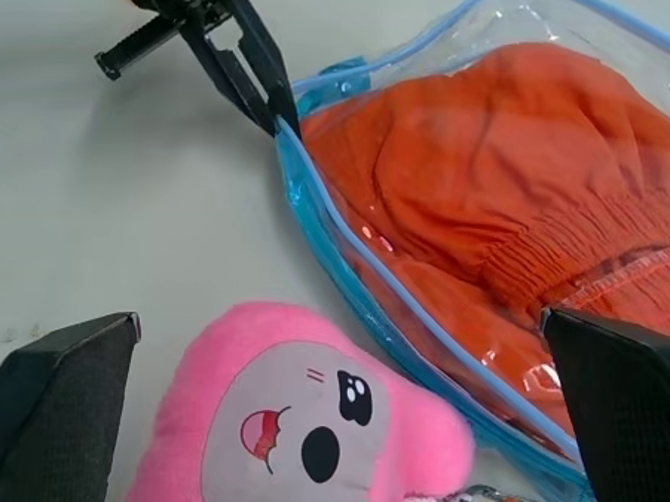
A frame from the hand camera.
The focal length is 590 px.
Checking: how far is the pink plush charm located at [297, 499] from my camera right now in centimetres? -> 14.9 cm
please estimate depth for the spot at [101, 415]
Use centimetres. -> 8.4 cm
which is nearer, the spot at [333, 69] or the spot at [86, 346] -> The spot at [86, 346]
